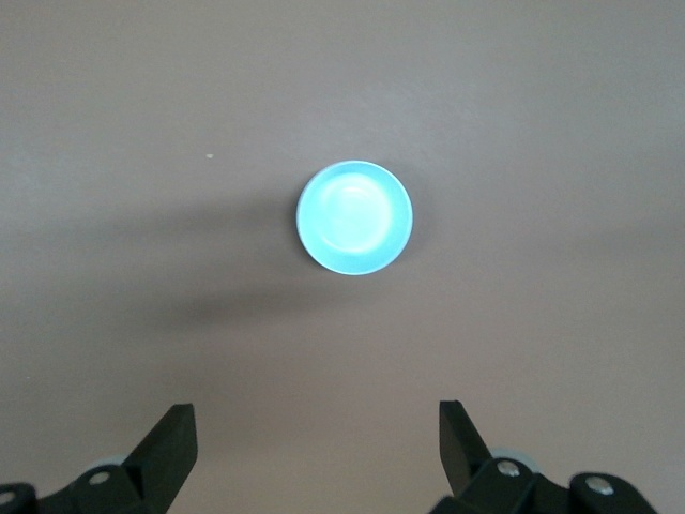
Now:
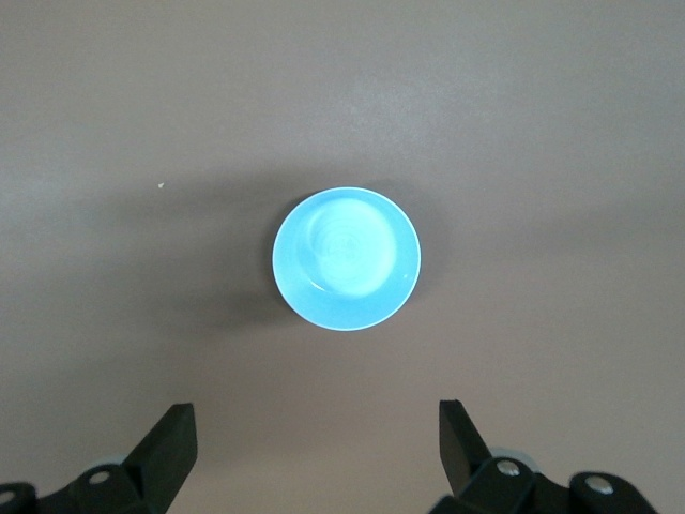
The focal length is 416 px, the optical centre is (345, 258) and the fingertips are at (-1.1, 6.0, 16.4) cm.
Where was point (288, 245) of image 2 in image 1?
[307, 209]
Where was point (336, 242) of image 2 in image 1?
[345, 209]
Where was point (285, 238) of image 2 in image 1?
[306, 202]
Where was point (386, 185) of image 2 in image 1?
[386, 165]
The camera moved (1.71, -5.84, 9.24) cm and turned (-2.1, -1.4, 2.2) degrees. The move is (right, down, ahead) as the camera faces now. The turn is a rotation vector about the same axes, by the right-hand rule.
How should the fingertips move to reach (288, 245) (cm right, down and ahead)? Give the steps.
In image 1: (307, 209)
Lens distortion: small
Corrected for the turn = (307, 209) rotated by (2.1, 1.4, -2.2) degrees = (315, 195)
Parallax in y = 195 - 245 = -50 px
Pixels from centre = 195 - 258 = -63 px
Depth = (focal length · move down - pixels from centre · move ahead) / parallax = (416 · (-5.84) - (-63) · 9.24) / (-50) = (-2429.44 - (-582.12)) / (-50) = -1847.32 / (-50) = 36.9 cm
Right of the camera = (x - centre x) · depth / focal length = (288 - 345) · 36.9 / 416 = -5.1 cm
Down from the camera = (y - centre y) · depth / focal length = (245 - 258) · 36.9 / 416 = -1.2 cm
Offset = (right, down, depth) - fingertips = (-5.1, -1.2, 36.9) - (-1.1, 6.0, 16.4) = (-4.0, -7.2, 20.5) cm
Would the fingertips close on that exact spot? no
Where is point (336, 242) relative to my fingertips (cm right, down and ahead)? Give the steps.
In image 1: (345, 209)
Lens distortion: small
Corrected for the turn = (345, 209) rotated by (2.1, 1.4, -2.2) degrees = (353, 193)
Parallax in y = 193 - 242 = -49 px
Pixels from centre = 193 - 258 = -65 px
Depth = (focal length · move down - pixels from centre · move ahead) / parallax = (416 · (-5.84) - (-65) · 9.24) / (-49) = (-2429.44 - (-600.6)) / (-49) = -1828.84 / (-49) = 37.3 cm
Right of the camera = (x - centre x) · depth / focal length = (336 - 345) · 37.3 / 416 = -0.8 cm
Down from the camera = (y - centre y) · depth / focal length = (242 - 258) · 37.3 / 416 = -1.4 cm
Offset = (right, down, depth) - fingertips = (-0.8, -1.4, 37.3) - (-1.1, 6.0, 16.4) = (0.3, -7.4, 20.9) cm
Would the fingertips close on that exact spot? no
